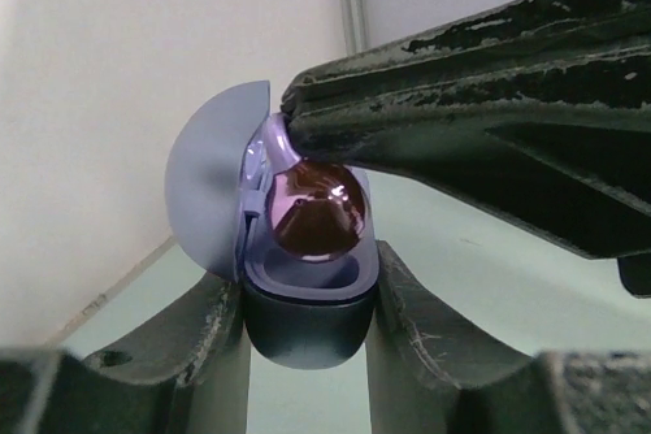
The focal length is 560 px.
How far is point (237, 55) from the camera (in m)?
0.736
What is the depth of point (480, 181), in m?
0.110
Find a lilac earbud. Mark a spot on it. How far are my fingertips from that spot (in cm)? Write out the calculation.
Where the fingertips would meet: pixel (316, 255), depth ≈ 14.9 cm
Lilac earbud: pixel (316, 202), depth ≈ 9.7 cm
Forward = object depth - fingertip depth = 9.7 - 14.9 = -5.2 cm
Right of the fingertips ≈ 0.1 cm
Down from the fingertips ≈ -1.6 cm
Straight-line distance = sqrt(forward^2 + right^2 + down^2) = sqrt((-5.2)^2 + 0.1^2 + (-1.6)^2) = 5.4 cm
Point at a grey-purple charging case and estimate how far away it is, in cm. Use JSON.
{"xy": [308, 300], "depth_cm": 10.4}
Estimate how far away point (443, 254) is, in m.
0.615
